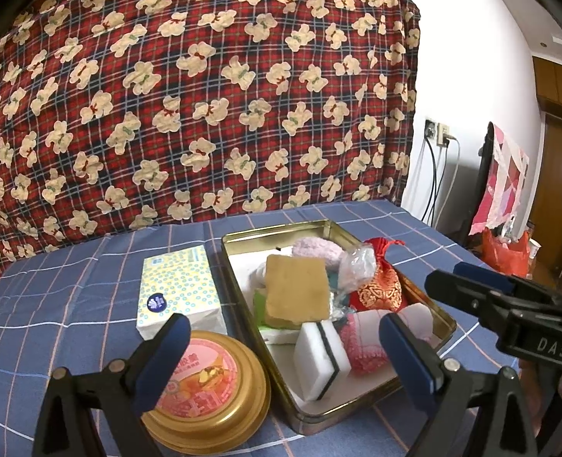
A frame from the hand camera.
What depth would a depth sensor at the camera report for the point at (334, 285)? Tell me briefly.
Maybe 28.8 cm.
i need the depth for the hanging red bear-print blanket located at (213, 100)
Tell me briefly.
Maybe 41.6 cm.
Which is the far one, the point at (132, 109) or the point at (270, 423)? Tell me briefly.
My answer is the point at (132, 109).
Please identify which of the point at (301, 291) and the point at (240, 435) is nearest the camera. Tell me briefly.
Should be the point at (240, 435).
